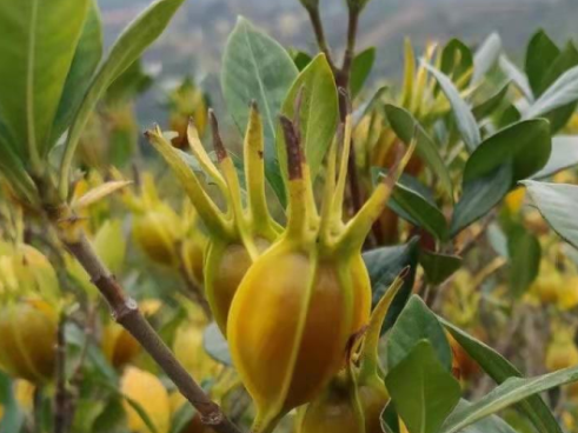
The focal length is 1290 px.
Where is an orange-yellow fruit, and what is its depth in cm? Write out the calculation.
Pixel: (25, 339)
Endpoints: (19, 300), (32, 382)
Span in the image = sqrt((32 - 19)**2 + (382 - 300)**2) = 83 px
Real span ~ 2.6 cm
Distance from the camera = focal length * real span / span in the image = 1290 * 2.6 / 83 = 40.4 cm
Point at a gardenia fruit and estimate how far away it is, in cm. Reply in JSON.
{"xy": [305, 290], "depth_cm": 21.9}
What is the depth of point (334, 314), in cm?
22.2
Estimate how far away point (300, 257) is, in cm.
21.9
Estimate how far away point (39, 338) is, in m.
0.408
